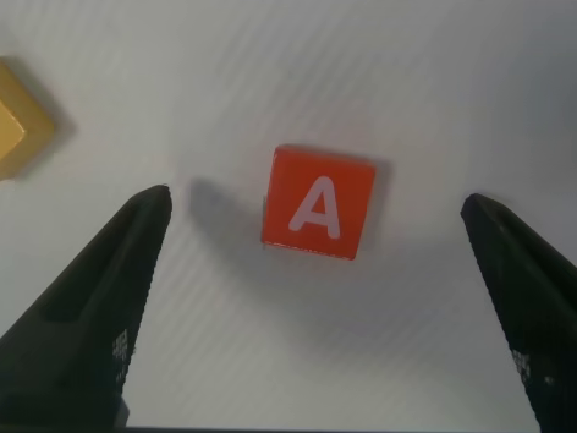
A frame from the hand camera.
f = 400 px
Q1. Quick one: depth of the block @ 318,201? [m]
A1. approx. 0.117 metres

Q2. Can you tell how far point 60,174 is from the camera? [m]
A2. approx. 0.138 metres

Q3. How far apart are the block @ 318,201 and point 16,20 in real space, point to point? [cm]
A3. approx. 11.3 centimetres

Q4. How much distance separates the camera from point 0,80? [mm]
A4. approx. 122 millimetres

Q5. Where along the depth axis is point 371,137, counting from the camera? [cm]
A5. approx. 12.8 centimetres

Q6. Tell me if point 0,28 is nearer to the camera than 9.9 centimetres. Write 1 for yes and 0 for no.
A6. 0

